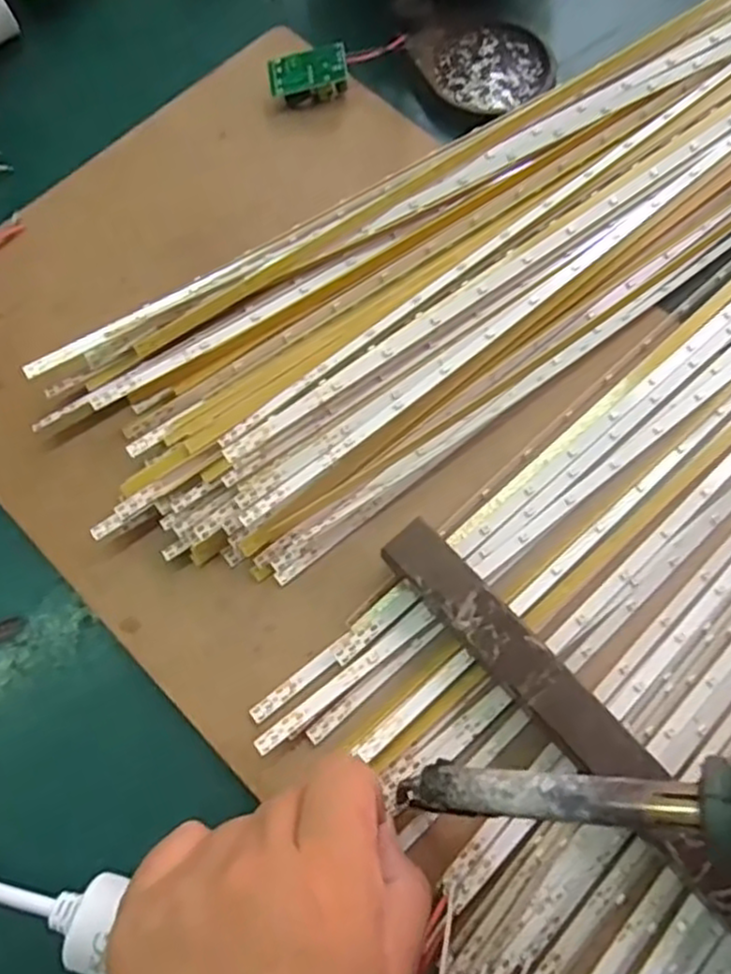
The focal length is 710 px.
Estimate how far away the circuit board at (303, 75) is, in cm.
35.7
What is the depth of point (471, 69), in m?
0.358
